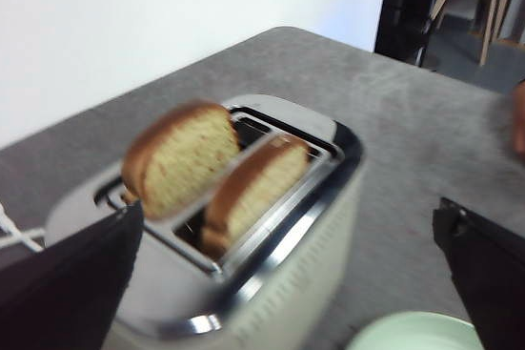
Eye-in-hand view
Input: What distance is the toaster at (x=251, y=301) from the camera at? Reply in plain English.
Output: The toaster at (x=251, y=301) sits about 26.6 cm away.
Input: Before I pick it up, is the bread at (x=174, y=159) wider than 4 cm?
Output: yes
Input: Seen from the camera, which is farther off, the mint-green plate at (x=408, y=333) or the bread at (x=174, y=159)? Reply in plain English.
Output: Probably the mint-green plate.
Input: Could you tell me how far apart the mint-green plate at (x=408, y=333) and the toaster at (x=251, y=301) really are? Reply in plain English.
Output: I get 22.6 cm.
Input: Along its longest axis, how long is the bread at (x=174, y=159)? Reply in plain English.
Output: My estimate is 10.0 cm.
